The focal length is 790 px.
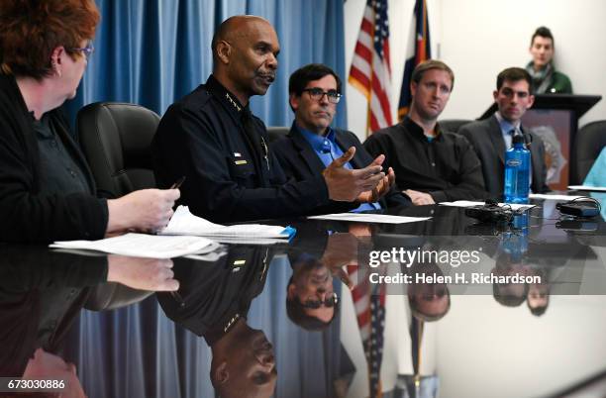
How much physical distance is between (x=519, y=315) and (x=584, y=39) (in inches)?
306

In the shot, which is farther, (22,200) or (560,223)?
(560,223)

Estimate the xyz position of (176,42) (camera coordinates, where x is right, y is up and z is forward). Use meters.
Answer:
(-0.63, 0.79, 3.98)

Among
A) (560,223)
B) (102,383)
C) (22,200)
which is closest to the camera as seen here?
(102,383)

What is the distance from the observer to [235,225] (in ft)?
5.61

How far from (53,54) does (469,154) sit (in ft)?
8.82

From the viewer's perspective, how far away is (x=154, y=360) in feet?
2.27

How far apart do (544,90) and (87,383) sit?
771cm

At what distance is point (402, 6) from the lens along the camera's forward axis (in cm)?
729

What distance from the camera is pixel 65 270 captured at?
3.66ft

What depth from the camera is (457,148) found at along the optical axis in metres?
3.93

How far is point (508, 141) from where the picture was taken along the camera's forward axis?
4254 mm

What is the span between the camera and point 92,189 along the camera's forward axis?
186cm

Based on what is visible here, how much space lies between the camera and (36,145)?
1566 millimetres

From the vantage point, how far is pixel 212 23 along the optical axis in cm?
425

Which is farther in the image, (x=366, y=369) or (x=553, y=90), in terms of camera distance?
(x=553, y=90)

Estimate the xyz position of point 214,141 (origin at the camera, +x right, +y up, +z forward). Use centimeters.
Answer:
(-26, 17, 237)

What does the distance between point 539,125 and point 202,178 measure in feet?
12.2

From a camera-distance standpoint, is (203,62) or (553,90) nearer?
(203,62)

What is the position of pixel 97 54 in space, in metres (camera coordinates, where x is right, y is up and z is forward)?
(-0.88, 0.62, 3.39)

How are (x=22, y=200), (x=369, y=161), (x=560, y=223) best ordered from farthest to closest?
(x=369, y=161) > (x=560, y=223) > (x=22, y=200)

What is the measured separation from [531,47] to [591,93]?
0.76 m

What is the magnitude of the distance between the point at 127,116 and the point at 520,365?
1934 millimetres
